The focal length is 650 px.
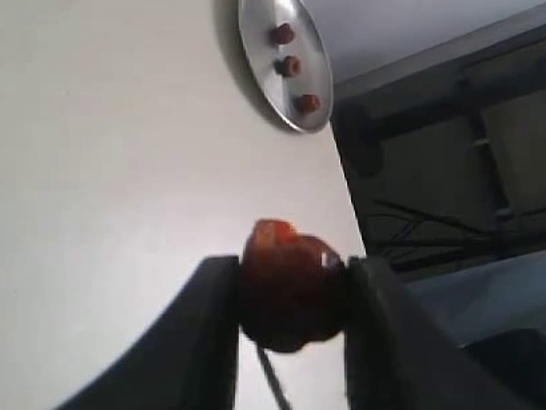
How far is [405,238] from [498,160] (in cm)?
126.3

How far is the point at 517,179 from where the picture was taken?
3.522 m

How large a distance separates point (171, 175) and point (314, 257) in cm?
46.6

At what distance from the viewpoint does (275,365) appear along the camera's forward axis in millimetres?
630

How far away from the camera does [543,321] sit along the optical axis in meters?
2.118

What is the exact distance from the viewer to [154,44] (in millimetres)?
596

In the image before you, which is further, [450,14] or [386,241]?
[386,241]

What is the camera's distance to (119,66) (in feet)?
1.810

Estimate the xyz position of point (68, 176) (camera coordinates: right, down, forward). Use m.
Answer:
(-0.147, -0.021, 0.478)

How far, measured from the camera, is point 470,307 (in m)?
2.248

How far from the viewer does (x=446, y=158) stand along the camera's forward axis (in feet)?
11.421

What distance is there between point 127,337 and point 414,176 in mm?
2983

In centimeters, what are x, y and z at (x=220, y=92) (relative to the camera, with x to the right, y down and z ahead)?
(-5.4, -11.5, 66.7)

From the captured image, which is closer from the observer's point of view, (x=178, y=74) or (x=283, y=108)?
(x=178, y=74)

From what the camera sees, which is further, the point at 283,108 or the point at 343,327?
the point at 283,108

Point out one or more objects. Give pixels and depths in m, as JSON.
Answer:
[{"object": "skewer", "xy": [283, 406], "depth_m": 0.628}, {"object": "round metal dish", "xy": [260, 27], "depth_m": 0.767}]

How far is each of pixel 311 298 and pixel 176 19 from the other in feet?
1.857

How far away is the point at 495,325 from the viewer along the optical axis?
2178 mm
